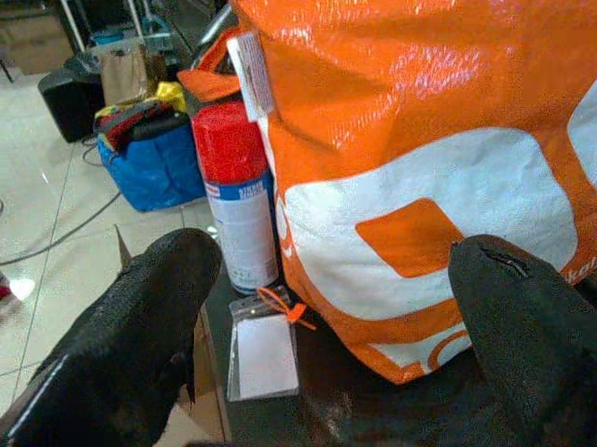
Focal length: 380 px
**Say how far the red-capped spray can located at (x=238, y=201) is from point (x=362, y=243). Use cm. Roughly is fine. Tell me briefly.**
The distance is about 14 centimeters.

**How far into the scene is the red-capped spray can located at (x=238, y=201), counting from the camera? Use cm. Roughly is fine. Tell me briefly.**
Roughly 34 centimeters.

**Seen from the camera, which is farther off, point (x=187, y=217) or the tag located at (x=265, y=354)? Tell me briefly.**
Farther: point (x=187, y=217)

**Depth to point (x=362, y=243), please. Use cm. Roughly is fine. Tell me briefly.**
I'd say 25 centimeters.

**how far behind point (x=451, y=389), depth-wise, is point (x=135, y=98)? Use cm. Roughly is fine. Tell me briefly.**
103 centimeters.

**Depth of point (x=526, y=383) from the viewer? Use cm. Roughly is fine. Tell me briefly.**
Around 7 centimeters.

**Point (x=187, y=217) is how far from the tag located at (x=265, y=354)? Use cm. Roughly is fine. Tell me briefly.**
About 110 centimeters apart.

